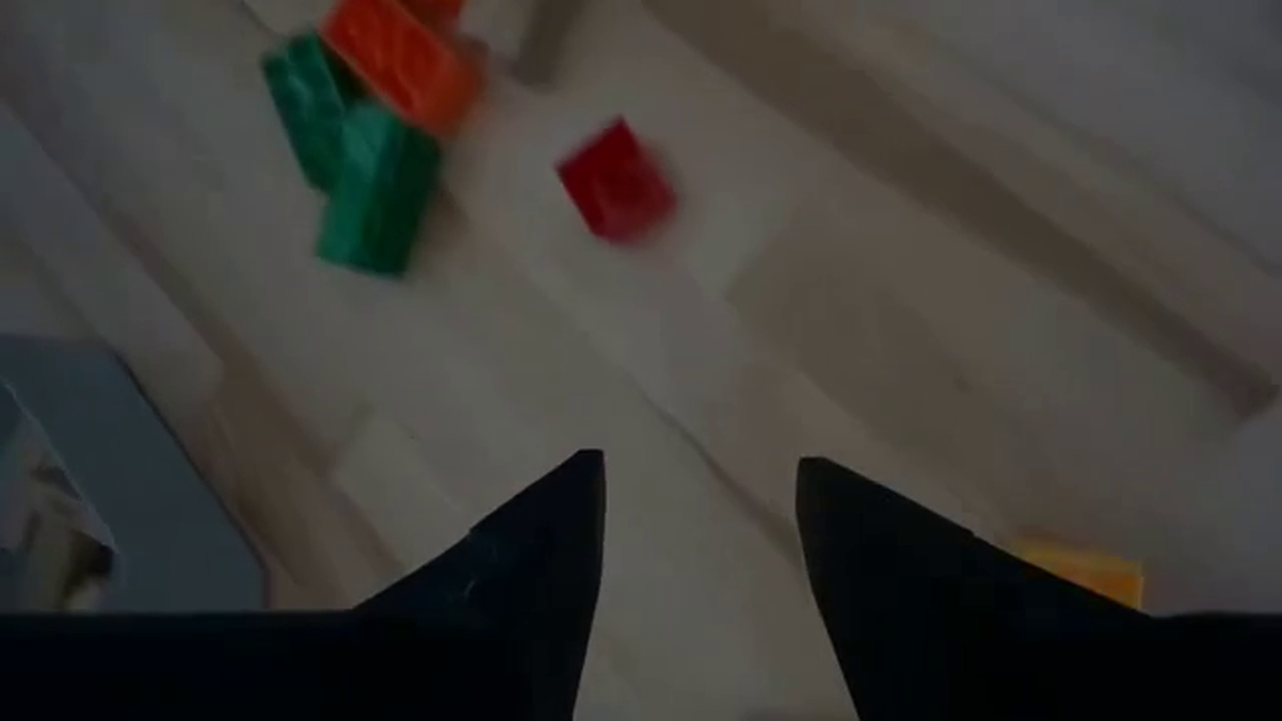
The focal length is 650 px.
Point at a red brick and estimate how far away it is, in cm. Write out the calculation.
Location: (615, 183)
Endpoints: (585, 142), (651, 233)
Span in the image = sqrt((651 - 585)^2 + (233 - 142)^2) = 112 px
Physical span: about 4.2 cm
Distance = focal length * physical span / span in the image = 650 * 4.2 / 112 = 24.4 cm
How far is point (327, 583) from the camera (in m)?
0.299
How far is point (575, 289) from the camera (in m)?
0.264
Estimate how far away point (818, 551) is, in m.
0.095
